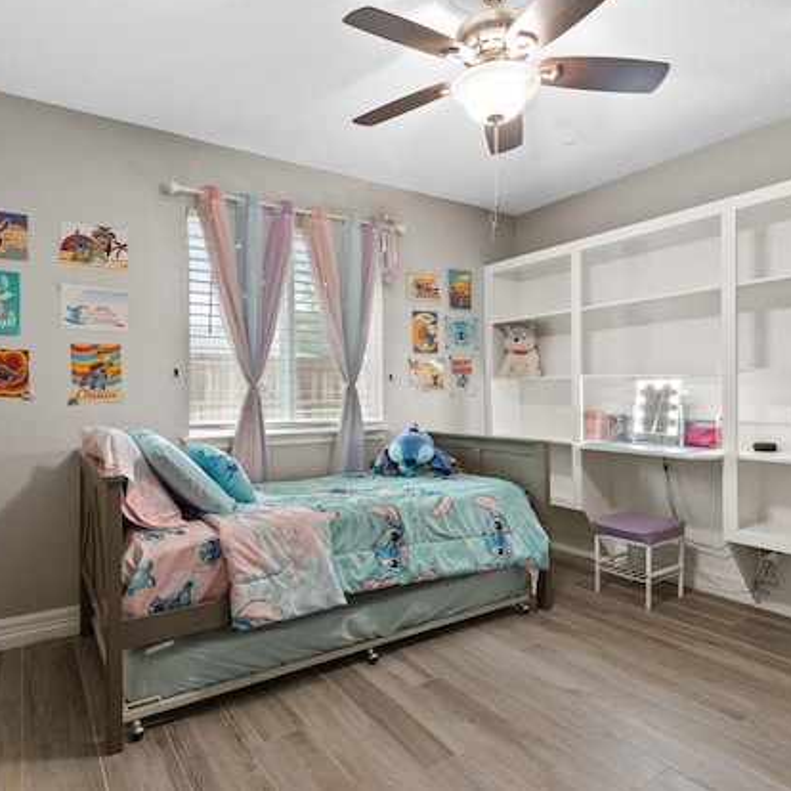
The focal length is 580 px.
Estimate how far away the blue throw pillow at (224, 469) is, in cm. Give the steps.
Edge pixels: (191, 442), (252, 503)
True span ≈ 36.3 cm
Span in the image = √((252 - 191)² + (503 - 442)²) = 86 px
Depth = focal length × true span / span in the image = 580 × 36.3 / 86 = 244.8 cm
